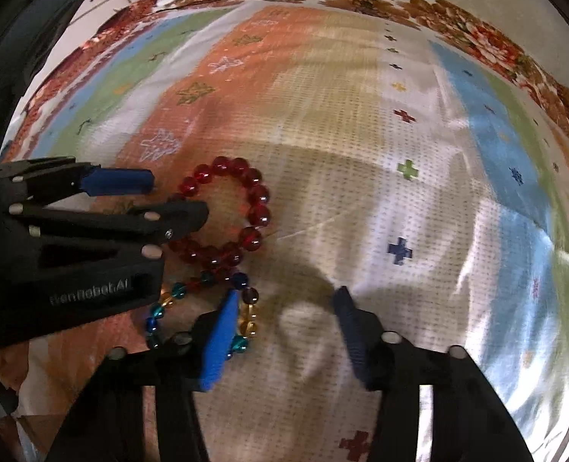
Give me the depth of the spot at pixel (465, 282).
109 millimetres
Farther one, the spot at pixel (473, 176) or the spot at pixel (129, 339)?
the spot at pixel (473, 176)
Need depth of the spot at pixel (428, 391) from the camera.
89 millimetres
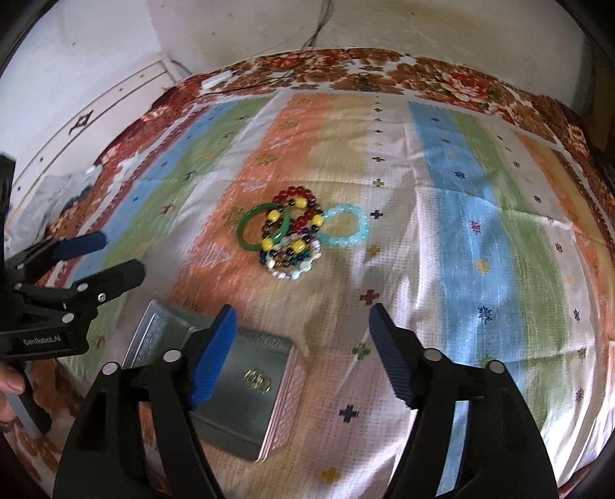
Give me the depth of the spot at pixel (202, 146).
462 millimetres
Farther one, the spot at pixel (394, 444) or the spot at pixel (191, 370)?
the spot at pixel (394, 444)
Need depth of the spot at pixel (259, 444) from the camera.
151 millimetres
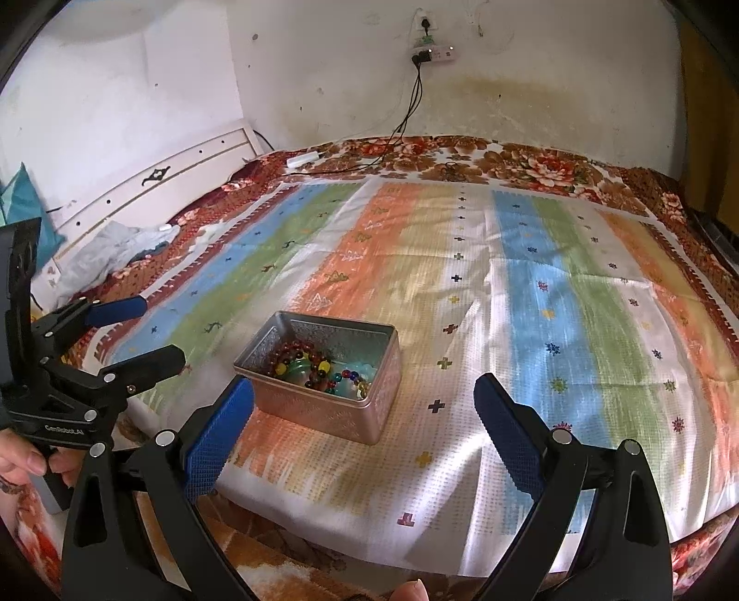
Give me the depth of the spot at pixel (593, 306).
329 millimetres
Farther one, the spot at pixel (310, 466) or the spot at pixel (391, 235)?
the spot at pixel (391, 235)
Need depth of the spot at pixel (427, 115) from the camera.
935 millimetres
